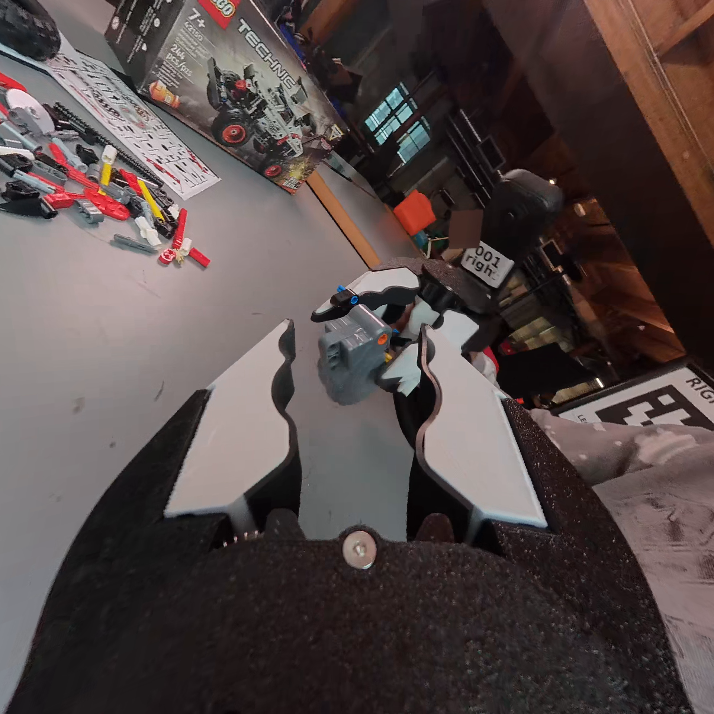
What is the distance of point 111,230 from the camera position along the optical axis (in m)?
0.200

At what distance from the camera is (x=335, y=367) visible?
0.155 metres

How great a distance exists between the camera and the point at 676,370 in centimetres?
65.3

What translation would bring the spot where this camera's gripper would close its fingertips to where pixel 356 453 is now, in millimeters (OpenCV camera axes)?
(0, 105, 130)

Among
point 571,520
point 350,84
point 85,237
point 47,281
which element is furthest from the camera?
point 350,84

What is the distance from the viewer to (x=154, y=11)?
0.289 m

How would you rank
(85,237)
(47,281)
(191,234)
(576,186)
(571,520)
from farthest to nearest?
1. (576,186)
2. (191,234)
3. (85,237)
4. (47,281)
5. (571,520)

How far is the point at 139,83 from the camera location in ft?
1.017

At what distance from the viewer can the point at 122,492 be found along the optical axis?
0.064 meters

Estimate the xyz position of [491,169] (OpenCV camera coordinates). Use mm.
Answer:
(2244, -3123, 4986)

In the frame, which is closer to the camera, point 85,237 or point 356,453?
point 85,237

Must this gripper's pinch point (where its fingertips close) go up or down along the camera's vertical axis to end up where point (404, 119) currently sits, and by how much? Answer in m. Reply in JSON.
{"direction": "up", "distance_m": 3.688}

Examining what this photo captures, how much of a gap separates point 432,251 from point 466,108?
2952 millimetres

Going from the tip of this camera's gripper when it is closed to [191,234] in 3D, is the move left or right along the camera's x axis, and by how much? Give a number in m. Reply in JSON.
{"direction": "left", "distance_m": 0.146}

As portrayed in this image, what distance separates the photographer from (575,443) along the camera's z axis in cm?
37.4

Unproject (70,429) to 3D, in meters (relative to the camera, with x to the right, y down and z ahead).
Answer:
(-0.123, 0.031, 0.129)

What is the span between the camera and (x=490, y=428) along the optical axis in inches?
3.16

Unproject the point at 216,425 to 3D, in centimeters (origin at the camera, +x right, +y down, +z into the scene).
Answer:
(-3.8, 1.9, 8.0)

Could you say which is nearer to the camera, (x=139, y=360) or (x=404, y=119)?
(x=139, y=360)

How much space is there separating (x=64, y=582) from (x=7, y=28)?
34.3 centimetres

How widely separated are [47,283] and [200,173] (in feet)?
0.809

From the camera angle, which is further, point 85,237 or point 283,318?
point 283,318

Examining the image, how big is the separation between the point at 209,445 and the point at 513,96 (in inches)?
228.67

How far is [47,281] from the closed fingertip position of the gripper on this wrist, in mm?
160

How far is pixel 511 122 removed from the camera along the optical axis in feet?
14.752

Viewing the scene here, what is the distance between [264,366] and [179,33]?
0.396 meters

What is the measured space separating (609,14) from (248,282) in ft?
14.676
